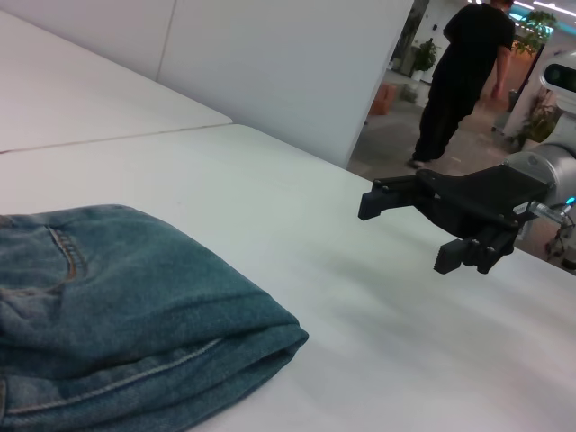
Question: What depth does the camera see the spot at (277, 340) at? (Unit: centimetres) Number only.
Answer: 34.0

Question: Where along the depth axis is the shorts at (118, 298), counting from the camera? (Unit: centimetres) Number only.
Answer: 31.3

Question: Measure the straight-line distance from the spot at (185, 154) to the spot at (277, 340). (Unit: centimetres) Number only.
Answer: 40.2

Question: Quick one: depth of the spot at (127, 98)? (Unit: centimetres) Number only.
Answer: 84.0

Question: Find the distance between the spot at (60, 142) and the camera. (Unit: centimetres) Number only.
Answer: 58.9

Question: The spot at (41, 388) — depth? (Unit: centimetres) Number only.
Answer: 25.7

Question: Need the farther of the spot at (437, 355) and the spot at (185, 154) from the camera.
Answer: spot at (185, 154)

